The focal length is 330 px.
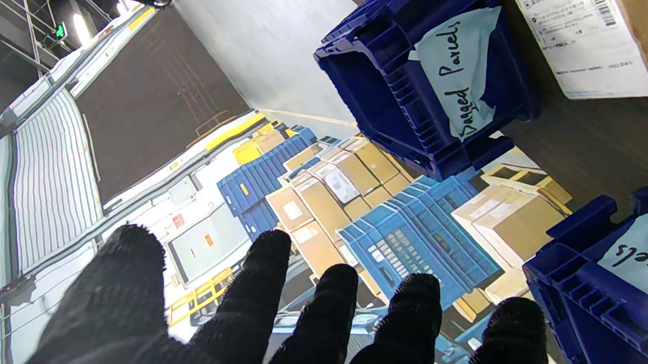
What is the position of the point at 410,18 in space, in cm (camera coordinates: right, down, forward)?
(8.5, -16.3, 34.1)

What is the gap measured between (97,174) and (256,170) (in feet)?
1.35

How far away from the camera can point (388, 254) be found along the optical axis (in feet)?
1.78

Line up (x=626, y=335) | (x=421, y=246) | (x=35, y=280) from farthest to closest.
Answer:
(x=35, y=280) > (x=421, y=246) > (x=626, y=335)

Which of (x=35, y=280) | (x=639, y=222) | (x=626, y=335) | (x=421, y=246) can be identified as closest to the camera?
(x=626, y=335)

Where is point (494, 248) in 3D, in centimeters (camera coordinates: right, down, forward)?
(26.3, 10.3, 53.1)

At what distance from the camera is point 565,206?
54.1cm

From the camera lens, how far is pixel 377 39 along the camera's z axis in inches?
13.65

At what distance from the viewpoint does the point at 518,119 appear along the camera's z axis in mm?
405

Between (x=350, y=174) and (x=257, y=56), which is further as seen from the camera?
(x=257, y=56)

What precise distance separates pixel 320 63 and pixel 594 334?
0.52m

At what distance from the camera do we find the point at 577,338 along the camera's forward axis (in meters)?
0.37

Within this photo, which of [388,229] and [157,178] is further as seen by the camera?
[157,178]

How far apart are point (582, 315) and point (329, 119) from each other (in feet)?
1.64

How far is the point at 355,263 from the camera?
541mm

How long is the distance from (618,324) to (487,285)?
0.850ft

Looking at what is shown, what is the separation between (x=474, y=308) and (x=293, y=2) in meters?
0.75

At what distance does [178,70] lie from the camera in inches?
32.99

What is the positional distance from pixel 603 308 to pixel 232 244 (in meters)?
0.51

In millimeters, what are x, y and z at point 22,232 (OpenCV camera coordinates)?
(-703, 117, 724)

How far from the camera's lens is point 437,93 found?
0.38 metres

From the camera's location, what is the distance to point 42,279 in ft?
2.12

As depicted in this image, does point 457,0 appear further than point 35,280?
No
